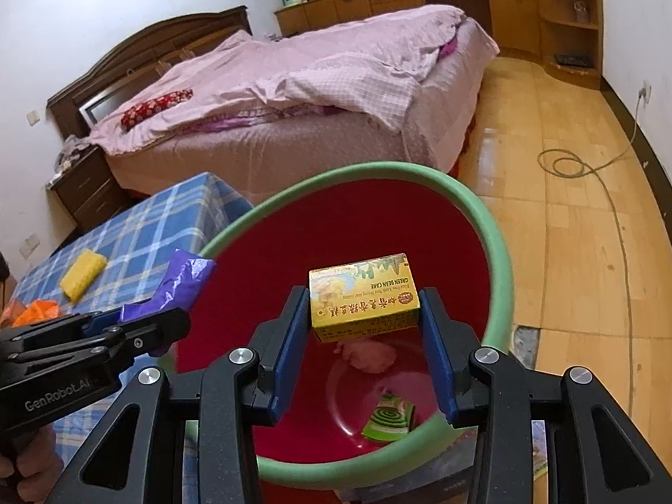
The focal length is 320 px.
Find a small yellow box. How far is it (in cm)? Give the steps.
Position in the image: (364, 298)
Endpoints: (356, 262), (369, 335)
Apparent size = √((369 - 356)² + (335 - 262)²) = 74 px
Physical size ≈ 2.9 cm
Distance = focal length × physical size / apparent size = 320 × 2.9 / 74 = 12.5 cm
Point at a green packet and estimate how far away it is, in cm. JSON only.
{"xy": [390, 420], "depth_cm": 30.6}
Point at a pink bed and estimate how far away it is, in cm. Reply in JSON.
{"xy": [297, 102], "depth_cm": 76.9}
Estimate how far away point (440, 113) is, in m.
0.84
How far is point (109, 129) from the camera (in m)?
1.46
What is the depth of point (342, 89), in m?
0.68
